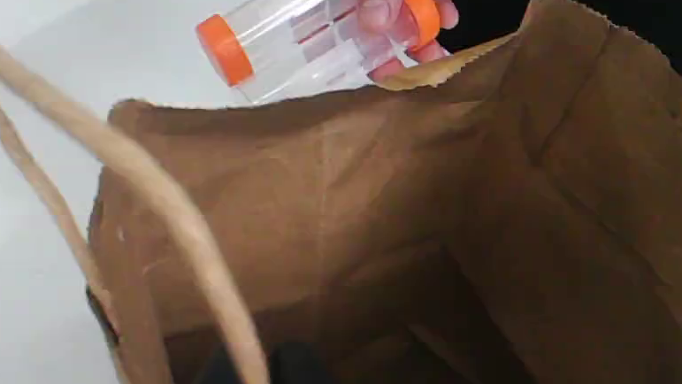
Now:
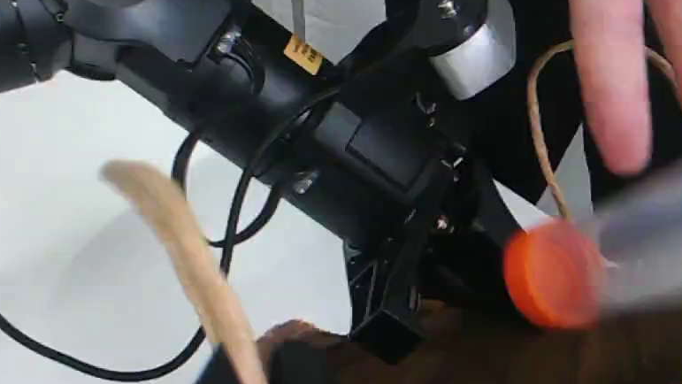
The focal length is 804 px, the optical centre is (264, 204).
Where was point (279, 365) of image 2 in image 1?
on the gripper
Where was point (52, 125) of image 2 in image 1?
out of view
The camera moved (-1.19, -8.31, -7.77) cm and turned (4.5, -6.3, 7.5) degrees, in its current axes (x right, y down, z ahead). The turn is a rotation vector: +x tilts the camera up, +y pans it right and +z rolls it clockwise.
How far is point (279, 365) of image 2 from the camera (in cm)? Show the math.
In image 1: it moves with the camera, so can't triangulate
Depth by eye ≈ 10.6 cm
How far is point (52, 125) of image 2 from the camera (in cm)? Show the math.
In image 1: out of view, so can't triangulate
Depth by eye ≈ 90.2 cm
